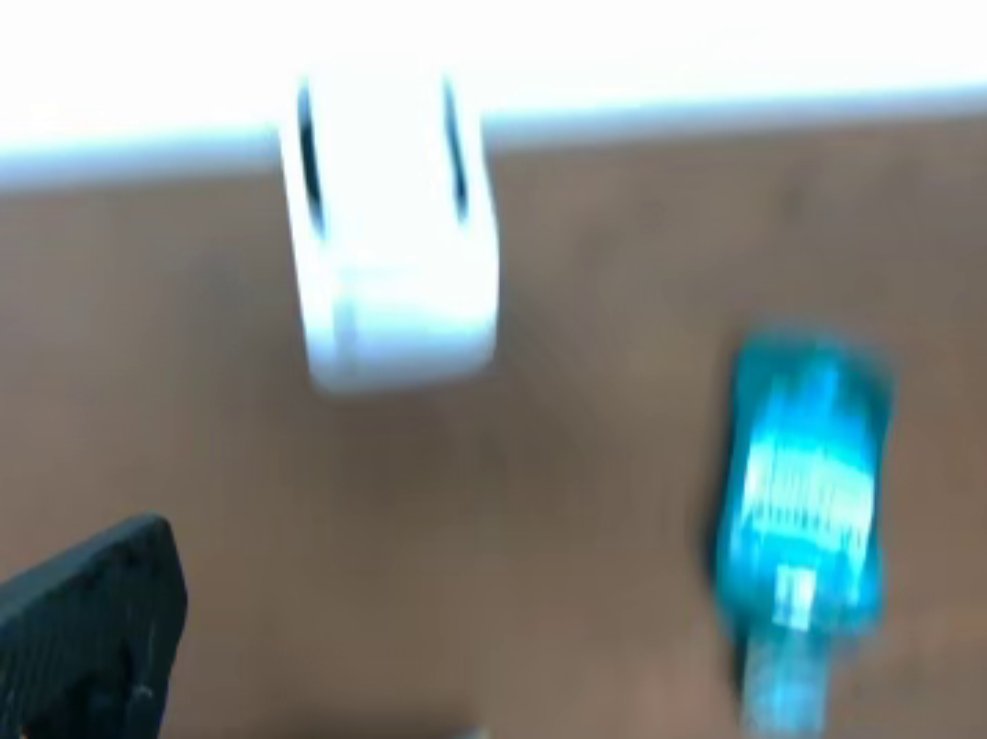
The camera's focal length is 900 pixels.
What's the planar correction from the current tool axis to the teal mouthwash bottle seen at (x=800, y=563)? right by 8.2 centimeters, down by 20.5 centimeters
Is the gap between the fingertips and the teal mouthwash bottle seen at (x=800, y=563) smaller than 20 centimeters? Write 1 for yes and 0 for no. 0
